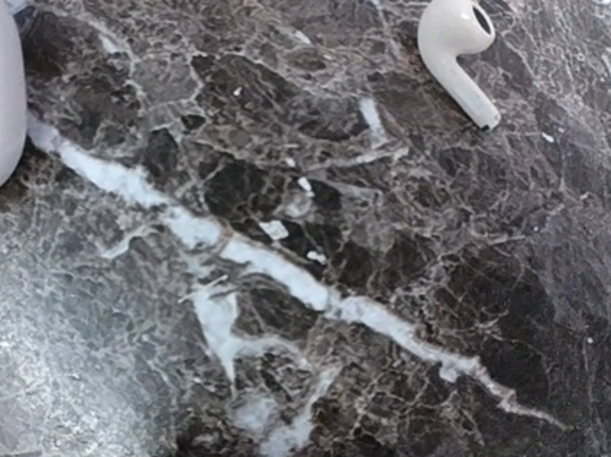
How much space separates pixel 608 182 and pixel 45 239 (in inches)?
5.39

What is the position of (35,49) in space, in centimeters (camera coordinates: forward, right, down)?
(10.2, -6.4, -4.4)

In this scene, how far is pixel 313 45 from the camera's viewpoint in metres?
0.109

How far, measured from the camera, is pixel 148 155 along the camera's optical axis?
0.102 metres

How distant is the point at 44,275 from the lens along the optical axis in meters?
0.096

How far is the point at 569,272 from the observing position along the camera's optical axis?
0.357 feet

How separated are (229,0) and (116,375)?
0.291ft

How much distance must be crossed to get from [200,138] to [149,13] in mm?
34

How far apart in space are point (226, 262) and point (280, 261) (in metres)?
0.011

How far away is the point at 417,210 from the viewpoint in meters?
0.106

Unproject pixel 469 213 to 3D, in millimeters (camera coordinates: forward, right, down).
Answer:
(108, 37, -3)

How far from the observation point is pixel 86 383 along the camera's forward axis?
0.310 feet

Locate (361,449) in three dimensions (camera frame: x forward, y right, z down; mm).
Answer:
(99, 13, 47)

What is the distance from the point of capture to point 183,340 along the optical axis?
9.8 centimetres

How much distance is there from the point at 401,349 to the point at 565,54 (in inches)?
3.48

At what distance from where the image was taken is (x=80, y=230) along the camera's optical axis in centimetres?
9.8

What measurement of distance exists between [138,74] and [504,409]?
11.3 cm

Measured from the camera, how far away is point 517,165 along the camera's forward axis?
0.363 feet

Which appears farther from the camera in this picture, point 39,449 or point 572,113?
point 572,113
